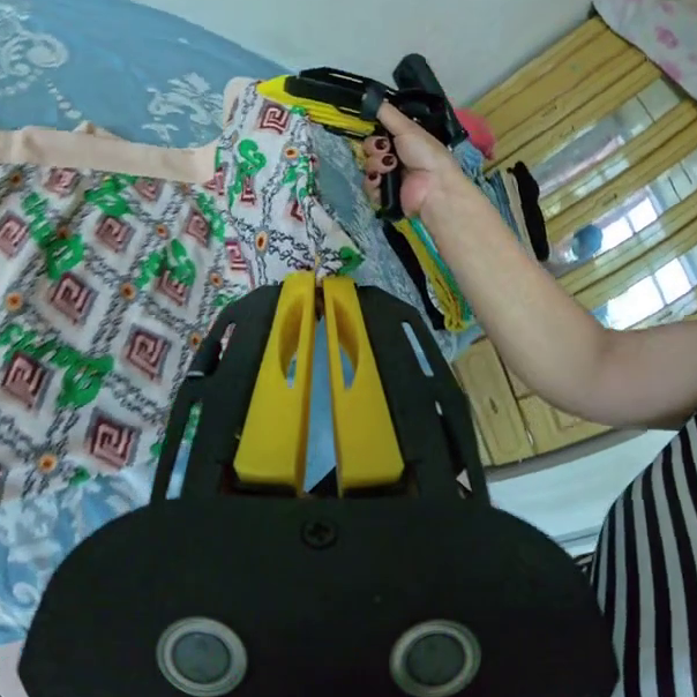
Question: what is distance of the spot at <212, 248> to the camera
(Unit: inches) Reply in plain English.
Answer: The spot at <212, 248> sits 14.9 in from the camera.

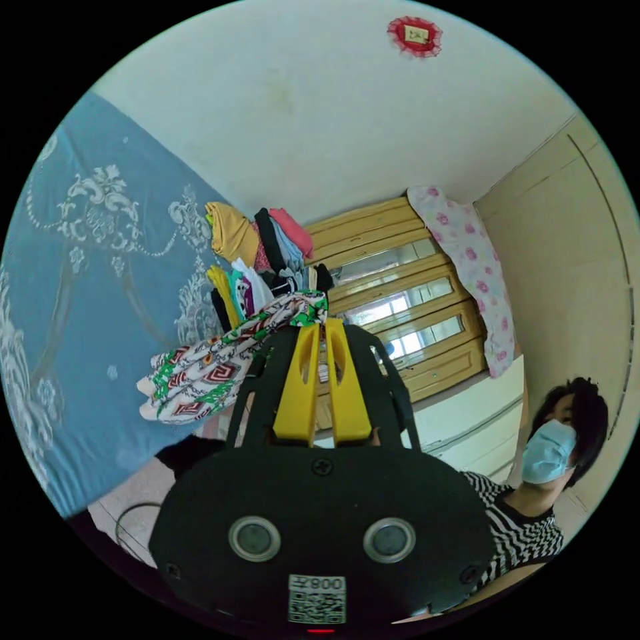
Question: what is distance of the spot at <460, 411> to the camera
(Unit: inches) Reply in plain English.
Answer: The spot at <460, 411> sits 58.3 in from the camera.

